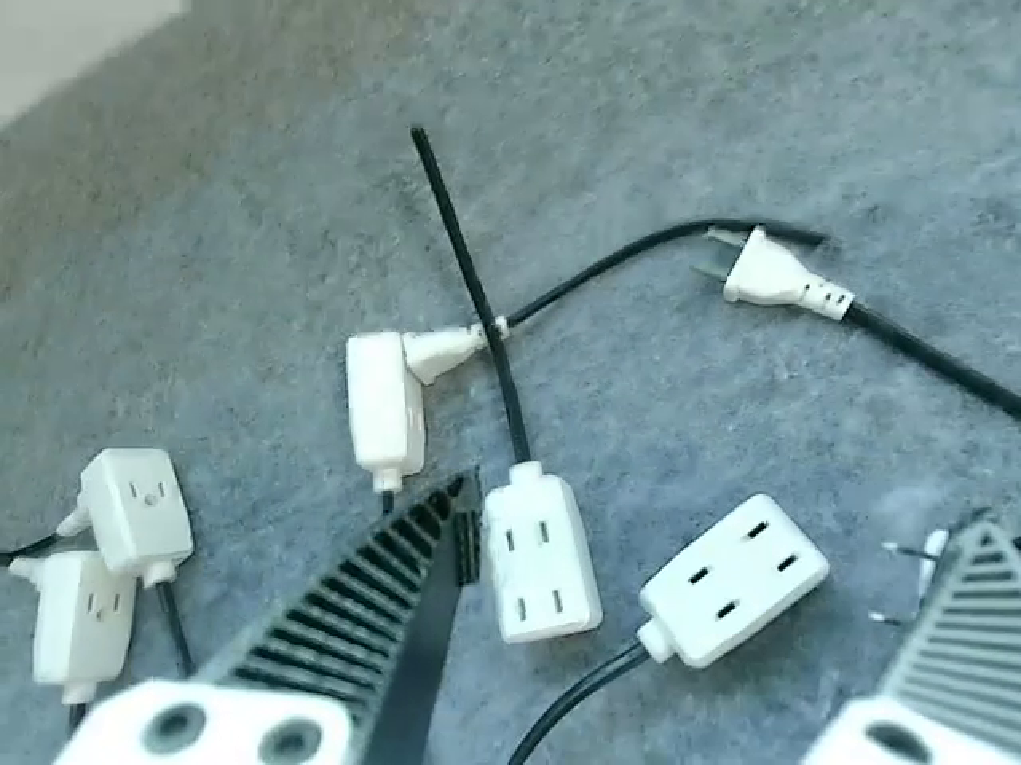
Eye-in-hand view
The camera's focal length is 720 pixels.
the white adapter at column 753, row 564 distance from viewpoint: 220 millimetres
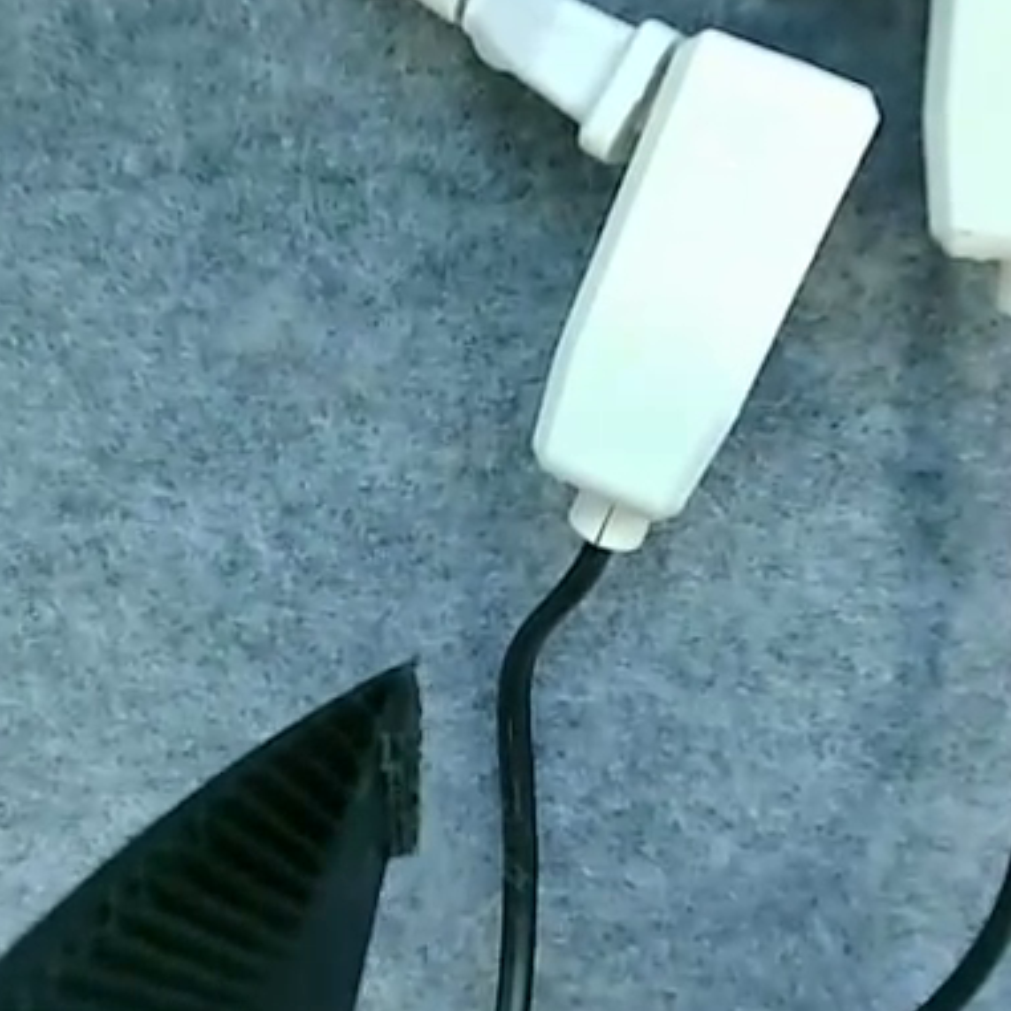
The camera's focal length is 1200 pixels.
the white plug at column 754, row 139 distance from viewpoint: 130 millimetres
